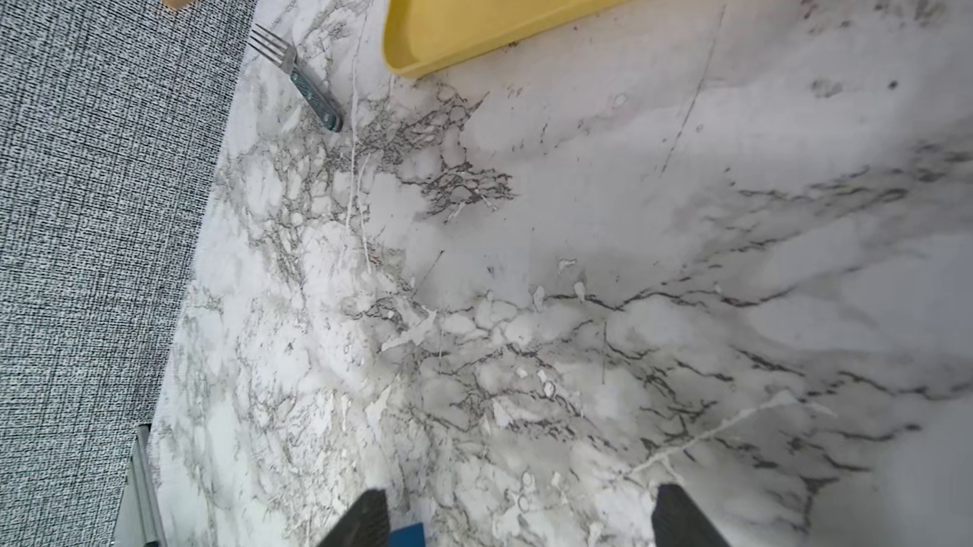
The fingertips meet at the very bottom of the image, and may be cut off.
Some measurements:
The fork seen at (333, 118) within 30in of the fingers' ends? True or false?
True.
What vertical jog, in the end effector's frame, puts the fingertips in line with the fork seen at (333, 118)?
1.8in up.
